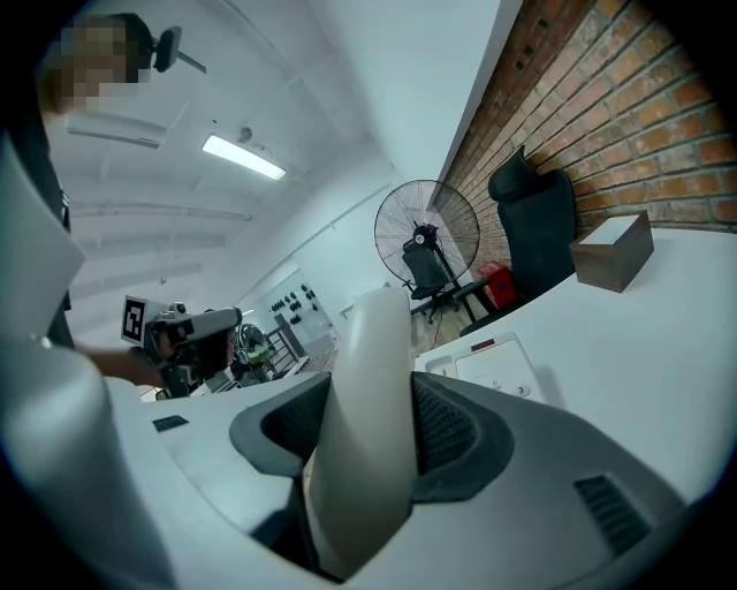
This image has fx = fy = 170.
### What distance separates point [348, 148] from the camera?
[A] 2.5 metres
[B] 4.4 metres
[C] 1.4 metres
A

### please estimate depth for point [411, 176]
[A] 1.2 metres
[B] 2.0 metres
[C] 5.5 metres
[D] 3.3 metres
B

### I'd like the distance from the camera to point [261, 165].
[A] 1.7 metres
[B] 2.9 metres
A

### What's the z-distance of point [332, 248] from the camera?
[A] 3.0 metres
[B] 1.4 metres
A

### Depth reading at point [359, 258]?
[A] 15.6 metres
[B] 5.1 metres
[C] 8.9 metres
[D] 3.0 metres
D

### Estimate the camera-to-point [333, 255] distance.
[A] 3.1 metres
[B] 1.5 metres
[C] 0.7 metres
A

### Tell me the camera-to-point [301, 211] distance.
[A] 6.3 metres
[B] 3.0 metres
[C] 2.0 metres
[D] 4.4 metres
B

